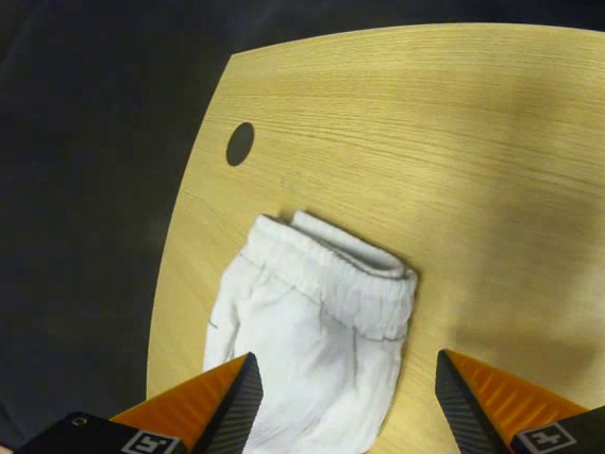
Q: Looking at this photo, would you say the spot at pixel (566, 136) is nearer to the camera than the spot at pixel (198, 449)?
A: No
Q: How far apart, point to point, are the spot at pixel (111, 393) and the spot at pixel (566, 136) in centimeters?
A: Approx. 75.9 centimetres
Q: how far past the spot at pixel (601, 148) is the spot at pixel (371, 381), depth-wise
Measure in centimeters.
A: Approx. 6.8 centimetres
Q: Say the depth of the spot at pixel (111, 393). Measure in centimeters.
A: Approx. 50.2 centimetres
